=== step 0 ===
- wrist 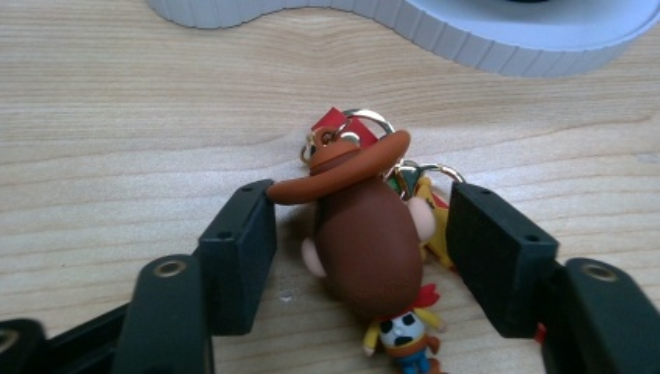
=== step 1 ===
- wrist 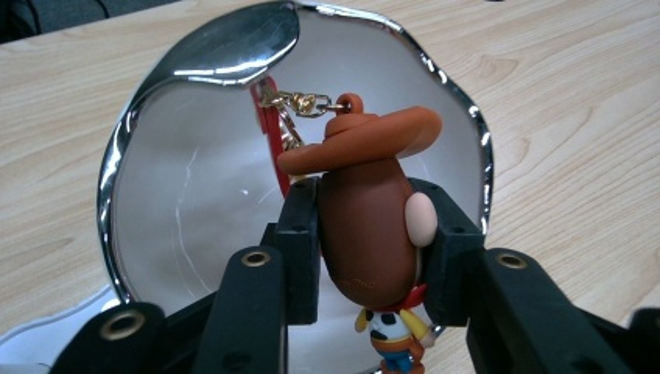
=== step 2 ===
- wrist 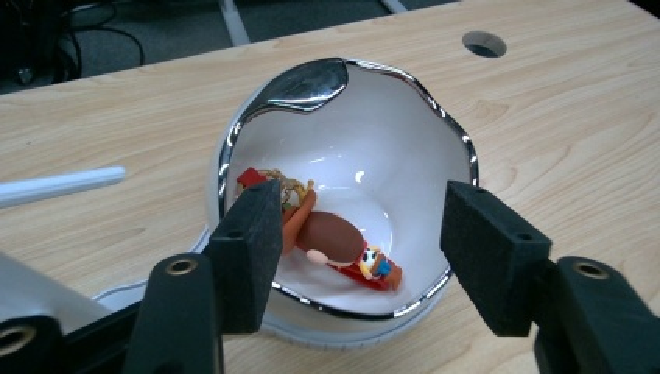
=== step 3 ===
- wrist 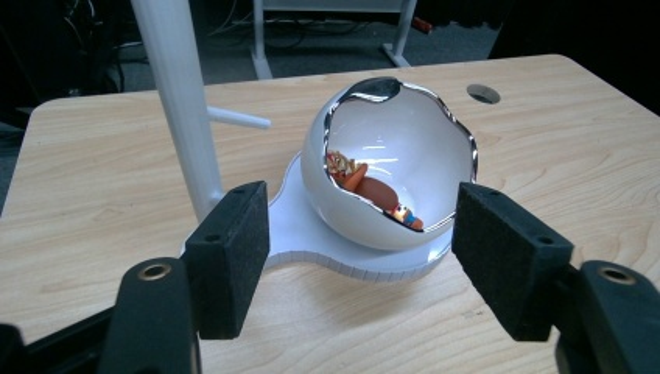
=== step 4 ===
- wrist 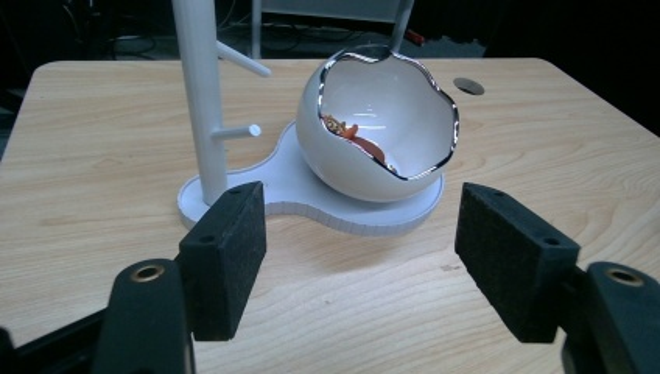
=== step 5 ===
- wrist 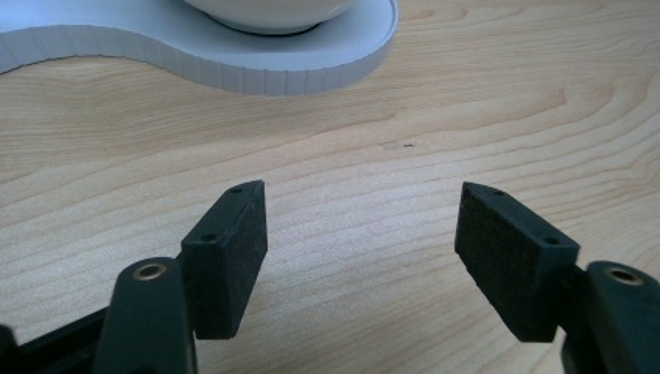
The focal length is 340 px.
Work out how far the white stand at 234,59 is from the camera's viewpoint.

It's roughly 15.6 centimeters from the lens.

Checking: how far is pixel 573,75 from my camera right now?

About 23.8 centimeters from the camera.

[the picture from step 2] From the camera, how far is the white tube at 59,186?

Depth: 11.0 centimeters.

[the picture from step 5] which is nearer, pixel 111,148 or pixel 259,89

Pixel 111,148 is nearer the lens.

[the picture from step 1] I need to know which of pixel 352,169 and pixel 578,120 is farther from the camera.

pixel 578,120

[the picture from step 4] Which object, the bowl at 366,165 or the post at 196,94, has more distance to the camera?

It would be the bowl.

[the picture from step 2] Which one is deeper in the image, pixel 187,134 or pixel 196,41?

My answer is pixel 196,41.

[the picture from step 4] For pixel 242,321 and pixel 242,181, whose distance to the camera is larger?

pixel 242,181

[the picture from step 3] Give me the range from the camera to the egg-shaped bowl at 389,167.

Maybe 31.0 centimeters.

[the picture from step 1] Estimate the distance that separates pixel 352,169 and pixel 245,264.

They're about 3.7 centimeters apart.

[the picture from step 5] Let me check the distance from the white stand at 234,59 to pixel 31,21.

It comes to 8.6 centimeters.

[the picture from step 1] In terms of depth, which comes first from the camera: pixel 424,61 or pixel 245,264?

pixel 245,264

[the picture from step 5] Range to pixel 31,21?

That's 14.4 centimeters.

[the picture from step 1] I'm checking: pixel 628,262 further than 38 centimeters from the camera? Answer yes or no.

No

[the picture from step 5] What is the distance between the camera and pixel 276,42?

I'd estimate 17.0 centimeters.

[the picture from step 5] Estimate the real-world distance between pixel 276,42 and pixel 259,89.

About 2.7 centimeters apart.

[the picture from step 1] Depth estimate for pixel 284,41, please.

Around 9.7 centimeters.

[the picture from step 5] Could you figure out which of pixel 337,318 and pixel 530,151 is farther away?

Pixel 530,151, by depth.

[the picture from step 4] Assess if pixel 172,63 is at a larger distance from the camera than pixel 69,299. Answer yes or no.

Yes

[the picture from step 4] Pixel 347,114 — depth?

That's 31.9 centimeters.

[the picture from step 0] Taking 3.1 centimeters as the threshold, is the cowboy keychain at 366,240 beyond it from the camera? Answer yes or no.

Yes

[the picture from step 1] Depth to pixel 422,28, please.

27.8 centimeters from the camera.

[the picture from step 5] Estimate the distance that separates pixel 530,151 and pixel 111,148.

Close to 20.2 centimeters.

